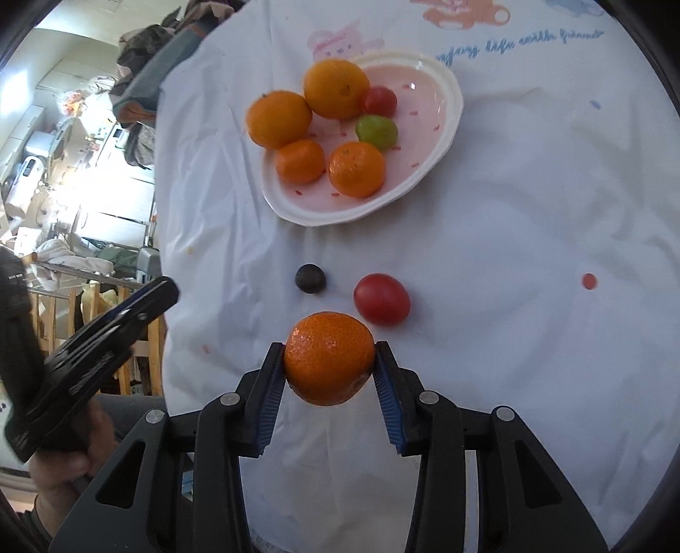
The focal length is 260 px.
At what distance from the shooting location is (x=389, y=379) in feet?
0.291

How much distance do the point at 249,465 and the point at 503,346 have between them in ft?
0.722

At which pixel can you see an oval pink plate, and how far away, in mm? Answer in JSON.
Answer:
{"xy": [442, 141], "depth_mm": 138}

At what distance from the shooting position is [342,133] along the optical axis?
220mm

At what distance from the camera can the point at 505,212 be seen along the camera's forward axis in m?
0.126

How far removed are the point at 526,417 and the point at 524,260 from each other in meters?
0.087

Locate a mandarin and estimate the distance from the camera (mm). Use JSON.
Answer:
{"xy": [330, 358], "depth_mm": 101}

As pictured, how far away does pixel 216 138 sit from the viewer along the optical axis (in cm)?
32.8

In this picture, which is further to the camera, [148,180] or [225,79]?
[148,180]

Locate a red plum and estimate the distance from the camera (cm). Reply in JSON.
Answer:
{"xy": [381, 299], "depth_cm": 15.1}

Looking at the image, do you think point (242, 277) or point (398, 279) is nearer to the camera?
point (398, 279)

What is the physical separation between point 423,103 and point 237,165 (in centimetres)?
22.2

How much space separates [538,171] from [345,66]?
177 millimetres

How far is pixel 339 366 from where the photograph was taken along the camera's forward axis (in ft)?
0.330

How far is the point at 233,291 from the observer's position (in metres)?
0.236

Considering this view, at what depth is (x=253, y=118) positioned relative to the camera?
0.200 meters

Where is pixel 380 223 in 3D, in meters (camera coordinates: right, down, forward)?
(0.036, -0.041, 0.178)

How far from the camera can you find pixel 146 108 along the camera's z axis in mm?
338

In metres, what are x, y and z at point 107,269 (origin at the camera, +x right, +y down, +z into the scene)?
(-1.170, -0.070, 1.009)

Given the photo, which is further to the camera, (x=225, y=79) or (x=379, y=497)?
(x=225, y=79)
